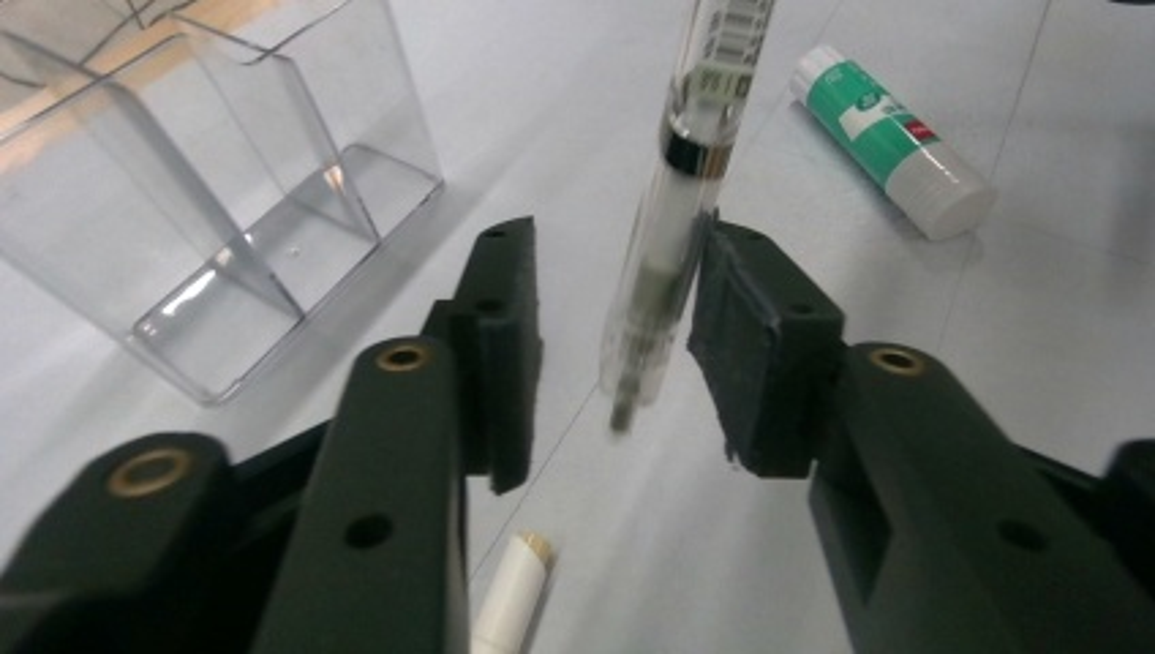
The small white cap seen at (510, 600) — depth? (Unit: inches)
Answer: It's 5.8 inches away.
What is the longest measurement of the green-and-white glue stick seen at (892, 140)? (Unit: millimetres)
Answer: Roughly 99 millimetres.
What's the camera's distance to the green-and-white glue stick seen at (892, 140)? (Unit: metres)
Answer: Depth: 0.217 metres.
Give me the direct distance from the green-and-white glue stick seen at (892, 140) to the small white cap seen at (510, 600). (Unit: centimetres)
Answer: My estimate is 20.4 centimetres.
